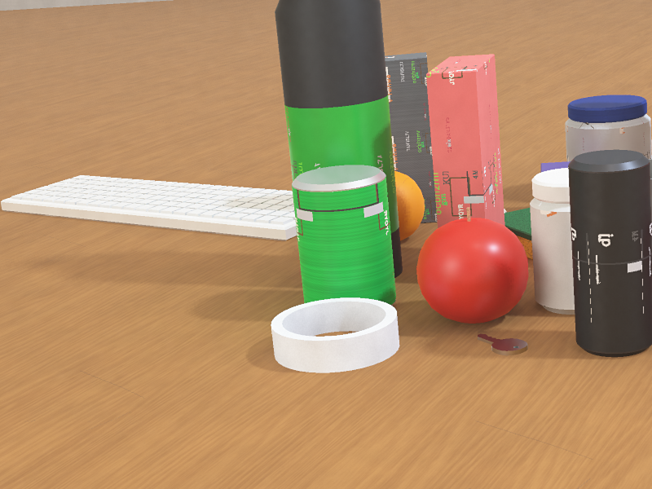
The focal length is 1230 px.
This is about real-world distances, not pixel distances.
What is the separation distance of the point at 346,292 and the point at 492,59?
0.818 ft

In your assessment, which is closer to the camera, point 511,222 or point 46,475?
point 46,475

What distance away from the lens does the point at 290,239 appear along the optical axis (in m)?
1.210

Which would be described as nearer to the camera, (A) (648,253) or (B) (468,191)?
(A) (648,253)

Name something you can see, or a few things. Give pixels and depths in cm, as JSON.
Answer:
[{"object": "key", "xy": [504, 345], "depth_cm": 86.4}, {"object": "box", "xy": [465, 138], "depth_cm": 98.2}]

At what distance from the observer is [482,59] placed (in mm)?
1026

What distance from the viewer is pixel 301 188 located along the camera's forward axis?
0.939m

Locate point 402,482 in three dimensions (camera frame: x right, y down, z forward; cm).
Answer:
(4.3, 13.3, 68.3)

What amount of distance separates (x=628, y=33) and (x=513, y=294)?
1.749m

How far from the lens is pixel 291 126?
102.3cm

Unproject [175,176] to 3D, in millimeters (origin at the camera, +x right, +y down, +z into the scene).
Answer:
(-192, -87, 1561)

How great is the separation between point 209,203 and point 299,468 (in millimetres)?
640

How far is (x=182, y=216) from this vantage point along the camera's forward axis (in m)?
1.287

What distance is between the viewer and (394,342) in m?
0.877

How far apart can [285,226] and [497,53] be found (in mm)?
1316

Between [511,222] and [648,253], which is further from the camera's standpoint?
[511,222]

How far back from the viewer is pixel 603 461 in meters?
0.684

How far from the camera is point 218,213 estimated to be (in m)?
1.269
